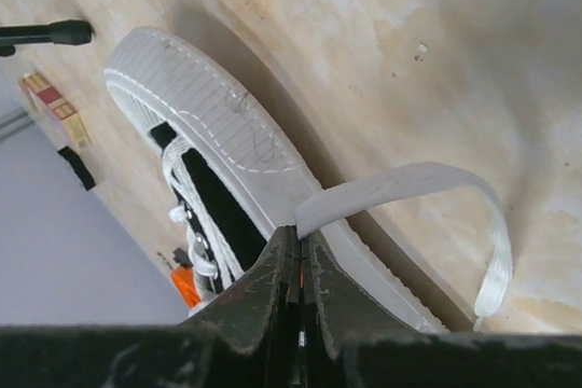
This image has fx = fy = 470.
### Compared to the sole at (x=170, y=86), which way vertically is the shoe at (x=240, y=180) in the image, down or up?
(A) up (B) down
(B)

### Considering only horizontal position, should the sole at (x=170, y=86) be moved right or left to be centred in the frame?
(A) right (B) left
(A)

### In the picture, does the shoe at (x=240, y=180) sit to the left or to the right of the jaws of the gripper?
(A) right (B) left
(B)

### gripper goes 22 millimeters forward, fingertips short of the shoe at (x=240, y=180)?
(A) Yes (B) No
(A)

